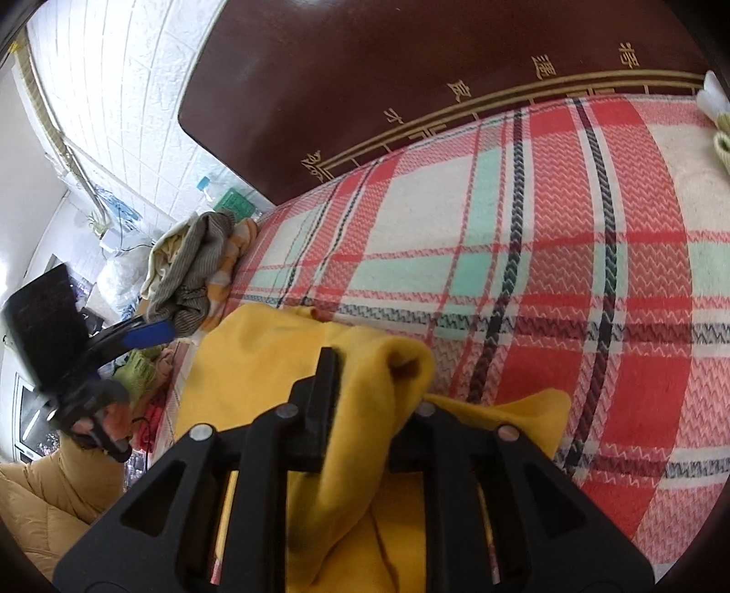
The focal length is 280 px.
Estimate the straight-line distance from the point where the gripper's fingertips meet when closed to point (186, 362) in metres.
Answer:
0.435

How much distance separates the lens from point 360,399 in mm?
76

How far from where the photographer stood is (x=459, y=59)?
0.151 metres

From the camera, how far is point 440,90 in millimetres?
187

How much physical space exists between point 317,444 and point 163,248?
0.425 m

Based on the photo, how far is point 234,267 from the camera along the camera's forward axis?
0.403m

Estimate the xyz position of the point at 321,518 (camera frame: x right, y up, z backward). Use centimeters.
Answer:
(-1.1, -6.8, -6.3)

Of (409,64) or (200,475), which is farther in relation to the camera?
(409,64)

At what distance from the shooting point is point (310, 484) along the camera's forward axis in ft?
0.233

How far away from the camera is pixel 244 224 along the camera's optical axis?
409 millimetres

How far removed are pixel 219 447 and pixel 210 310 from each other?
0.353 m

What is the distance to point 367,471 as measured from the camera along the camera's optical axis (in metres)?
0.068

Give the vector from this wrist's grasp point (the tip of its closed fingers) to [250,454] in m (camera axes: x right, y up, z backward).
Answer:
(-0.030, -0.006, 0.069)

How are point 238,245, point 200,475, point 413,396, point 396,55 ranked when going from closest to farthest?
point 200,475
point 413,396
point 396,55
point 238,245

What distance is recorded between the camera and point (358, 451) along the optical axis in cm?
6.9

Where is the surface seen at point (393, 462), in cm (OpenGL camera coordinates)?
(1.0, -5.0, -7.0)

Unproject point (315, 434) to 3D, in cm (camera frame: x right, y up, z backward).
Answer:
(-1.3, -4.3, -7.5)

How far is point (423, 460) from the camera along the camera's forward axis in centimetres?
6.9

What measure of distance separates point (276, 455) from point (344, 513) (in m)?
0.029

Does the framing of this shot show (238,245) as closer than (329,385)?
No

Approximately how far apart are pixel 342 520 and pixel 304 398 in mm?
44

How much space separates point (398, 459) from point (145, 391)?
1.802 ft

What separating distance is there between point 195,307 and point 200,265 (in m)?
0.060

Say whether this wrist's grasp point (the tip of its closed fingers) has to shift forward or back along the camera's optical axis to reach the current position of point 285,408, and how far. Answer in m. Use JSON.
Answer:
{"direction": "back", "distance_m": 0.048}

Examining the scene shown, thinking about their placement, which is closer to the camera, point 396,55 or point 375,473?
point 375,473

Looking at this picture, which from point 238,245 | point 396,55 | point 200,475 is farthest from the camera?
point 238,245

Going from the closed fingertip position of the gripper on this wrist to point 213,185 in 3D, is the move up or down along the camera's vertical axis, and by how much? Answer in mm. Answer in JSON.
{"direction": "up", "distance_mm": 256}
